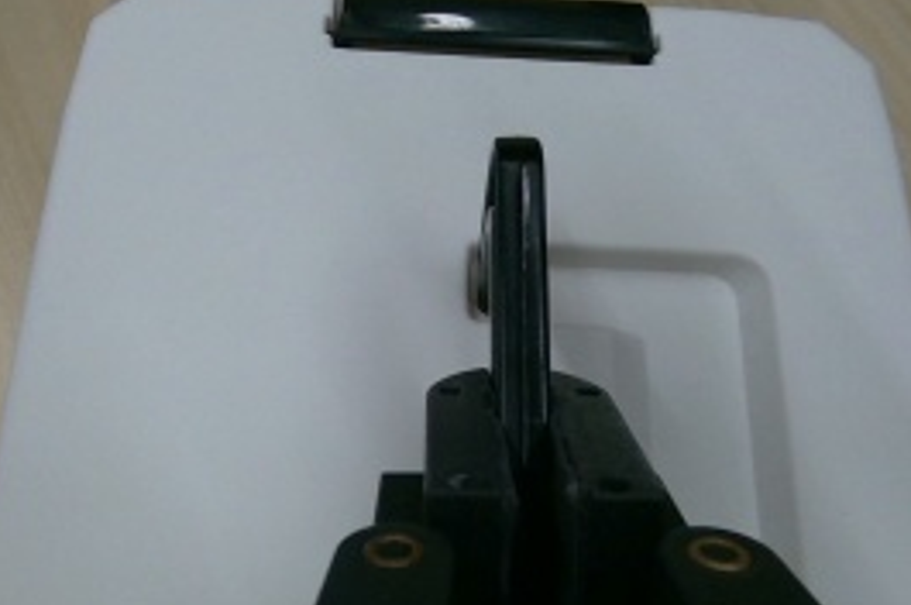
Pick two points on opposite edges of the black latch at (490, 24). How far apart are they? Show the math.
Real span ≈ 6.6 cm
Opposite edges: (331, 16), (654, 34)
Apparent span = √((654 − 331)² + (34 − 16)²) = 324 px
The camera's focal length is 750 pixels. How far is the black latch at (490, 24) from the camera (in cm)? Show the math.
Depth = focal length × real span / apparent span = 750 × 6.6 / 324 = 15.3 cm
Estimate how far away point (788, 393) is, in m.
0.125
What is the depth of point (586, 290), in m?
0.140
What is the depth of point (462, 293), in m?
0.129
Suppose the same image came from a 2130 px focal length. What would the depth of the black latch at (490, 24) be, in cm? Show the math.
Depth = focal length × real span / apparent span = 2130 × 6.6 / 324 = 43.4 cm
